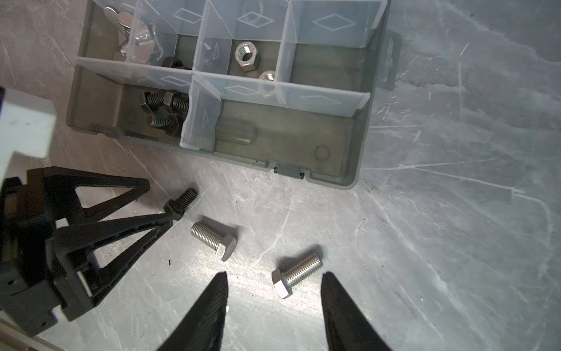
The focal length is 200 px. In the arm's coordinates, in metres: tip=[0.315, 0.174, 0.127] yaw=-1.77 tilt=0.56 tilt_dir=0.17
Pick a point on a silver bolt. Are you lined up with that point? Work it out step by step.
Silver bolt: at (299, 270)
Where the gripper would land: (296, 227)
Offset right in the picture ≈ 0.004 m
Offset up in the picture ≈ -0.036 m
Picture right, in the arm's axes = (cos(yaw), sin(yaw)) = (cos(-1.77), sin(-1.77)) = (-0.198, -0.980)
Picture up, in the arm's axes = (-sin(yaw), cos(yaw)) = (0.980, -0.198)
Move = offset right * picture right + offset up * picture up = 0.004 * (-0.198, -0.980) + (-0.036) * (0.980, -0.198) = (-0.036, 0.003) m
Goal = tip + move = (0.315, 0.174) + (-0.036, 0.003) = (0.279, 0.177) m
Distance to move = sqrt((-0.036)^2 + 0.003^2) = 0.036 m
Lined up (within 0.02 m)? 0.036 >= 0.02, so no
